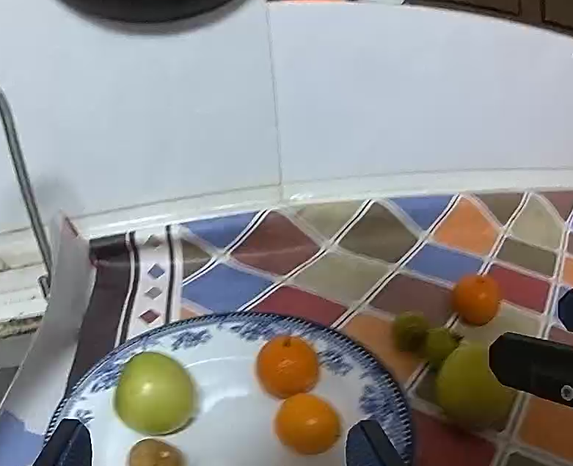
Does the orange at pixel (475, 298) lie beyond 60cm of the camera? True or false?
false
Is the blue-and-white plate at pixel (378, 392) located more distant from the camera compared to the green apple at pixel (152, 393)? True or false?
true
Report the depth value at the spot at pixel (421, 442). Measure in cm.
Depth: 23.8cm.
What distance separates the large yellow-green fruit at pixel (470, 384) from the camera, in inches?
It's roughly 9.1in from the lens.
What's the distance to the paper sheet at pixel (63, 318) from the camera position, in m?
Approximately 0.320m.
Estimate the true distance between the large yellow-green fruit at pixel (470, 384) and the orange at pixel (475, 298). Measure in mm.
About 115mm, straight-line.
